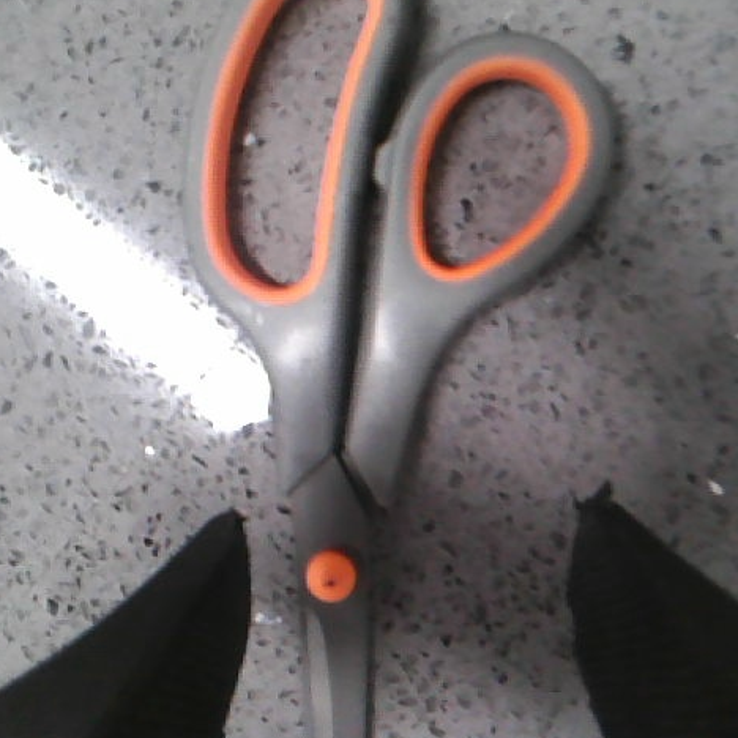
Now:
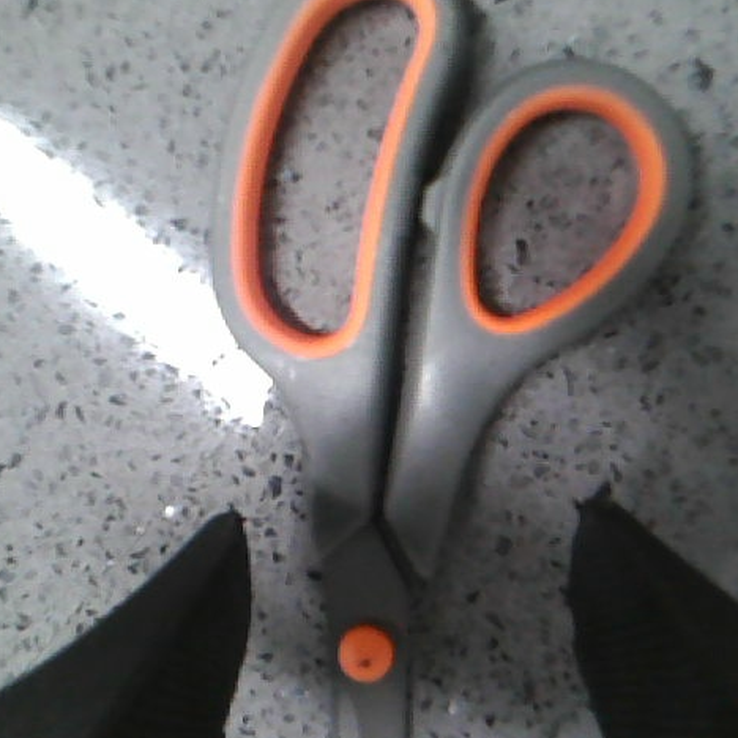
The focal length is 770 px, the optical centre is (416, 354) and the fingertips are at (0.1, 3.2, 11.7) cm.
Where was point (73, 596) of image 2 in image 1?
[62, 533]
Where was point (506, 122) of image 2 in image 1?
[449, 88]
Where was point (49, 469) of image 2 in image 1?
[38, 414]
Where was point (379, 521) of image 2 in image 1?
[341, 455]
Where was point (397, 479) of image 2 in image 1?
[357, 416]
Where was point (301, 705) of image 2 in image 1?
[274, 630]
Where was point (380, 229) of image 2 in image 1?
[337, 186]
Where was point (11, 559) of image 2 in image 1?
[4, 498]
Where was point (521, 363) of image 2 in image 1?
[466, 308]
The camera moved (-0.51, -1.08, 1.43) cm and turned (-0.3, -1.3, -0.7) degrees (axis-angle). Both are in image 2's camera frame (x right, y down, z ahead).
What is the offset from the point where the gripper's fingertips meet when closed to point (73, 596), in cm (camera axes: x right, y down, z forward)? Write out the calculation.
Match in image 1: (62, 533)
Lens distortion: small
With the camera's turn undone = (62, 533) rotated by (0.3, 1.3, 0.7) degrees = (81, 523)
Parallax in y = 523 - 596 = -73 px
Pixels from centre = 523 - 354 = 169 px
Depth = (focal length · move down - pixels from centre · move ahead) / parallax = (770 · (-1.08) - 169 · 1.43) / (-73) = (-831.6 - 241.67) / (-73) = -1073.27 / (-73) = 14.7 cm
Right of the camera = (x - centre x) · depth / focal length = (73 - 416) · 14.7 / 770 = -6.5 cm
Down from the camera = (y - centre y) · depth / focal length = (596 - 354) · 14.7 / 770 = 4.6 cm
From the fingertips = (right, down, depth) - fingertips = (-6.5, 4.6, 14.7) - (0.1, 3.2, 11.7) = (-6.6, 1.4, 3.0) cm
Between the fingers? no
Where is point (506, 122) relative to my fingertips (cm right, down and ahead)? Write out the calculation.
Match in image 1: (449, 88)
Lens distortion: small
With the camera's turn undone = (449, 88) rotated by (0.3, 1.3, 0.7) degrees = (470, 84)
Parallax in y = 84 - 122 = -38 px
Pixels from centre = 84 - 354 = -270 px
Depth = (focal length · move down - pixels from centre · move ahead) / parallax = (770 · (-1.08) - (-270) · 1.43) / (-38) = (-831.6 - (-386.1)) / (-38) = -445.5 / (-38) = 11.7 cm
Right of the camera = (x - centre x) · depth / focal length = (506 - 416) · 11.7 / 770 = 1.4 cm
Down from the camera = (y - centre y) · depth / focal length = (122 - 354) · 11.7 / 770 = -3.5 cm
From the fingertips = (right, down, depth) - fingertips = (1.4, -3.5, 11.7) - (0.1, 3.2, 11.7) = (1.3, -6.7, 0.0) cm
Between the fingers? no
